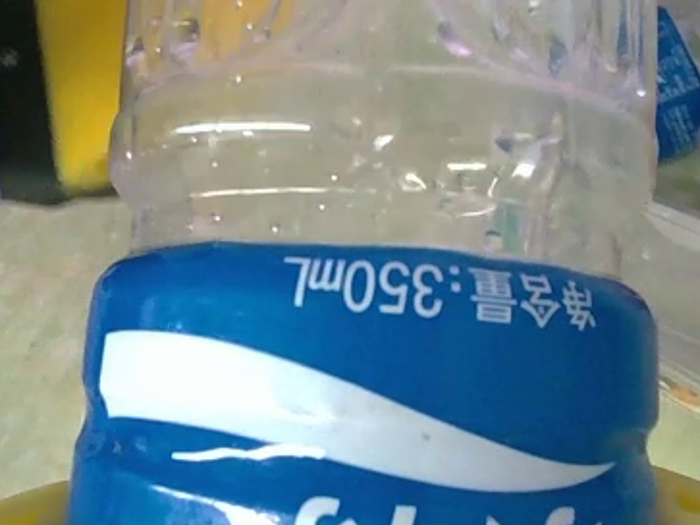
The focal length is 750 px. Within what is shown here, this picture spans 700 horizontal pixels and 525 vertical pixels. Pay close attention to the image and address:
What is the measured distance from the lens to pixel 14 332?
0.544 meters

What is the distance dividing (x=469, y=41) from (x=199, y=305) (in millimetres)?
38

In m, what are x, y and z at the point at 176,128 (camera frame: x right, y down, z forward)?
(-0.018, -0.014, 0.078)

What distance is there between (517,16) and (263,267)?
3.9 centimetres

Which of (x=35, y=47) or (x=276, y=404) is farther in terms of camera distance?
(x=35, y=47)

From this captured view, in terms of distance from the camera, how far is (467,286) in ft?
0.208

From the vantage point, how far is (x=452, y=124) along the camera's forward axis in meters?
0.074

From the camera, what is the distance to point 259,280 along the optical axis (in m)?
0.064

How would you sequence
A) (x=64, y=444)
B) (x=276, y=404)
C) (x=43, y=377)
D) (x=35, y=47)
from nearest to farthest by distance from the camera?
(x=276, y=404) → (x=35, y=47) → (x=64, y=444) → (x=43, y=377)

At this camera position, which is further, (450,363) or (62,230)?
(62,230)

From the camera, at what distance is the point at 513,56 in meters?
0.077

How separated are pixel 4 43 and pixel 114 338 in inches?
4.03

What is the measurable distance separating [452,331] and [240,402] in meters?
0.018

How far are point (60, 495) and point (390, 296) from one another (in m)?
0.049

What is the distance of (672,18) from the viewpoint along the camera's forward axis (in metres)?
0.299

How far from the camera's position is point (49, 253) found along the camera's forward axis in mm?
574

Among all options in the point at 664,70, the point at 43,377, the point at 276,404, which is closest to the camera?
the point at 276,404

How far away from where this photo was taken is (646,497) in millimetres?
70

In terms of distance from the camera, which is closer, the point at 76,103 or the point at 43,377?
the point at 76,103

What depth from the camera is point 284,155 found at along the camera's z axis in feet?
0.243

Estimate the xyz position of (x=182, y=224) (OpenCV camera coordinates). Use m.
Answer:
(-0.017, -0.004, 0.076)

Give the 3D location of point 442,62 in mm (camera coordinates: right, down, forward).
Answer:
(9, -20, 75)

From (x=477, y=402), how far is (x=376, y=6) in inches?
1.60
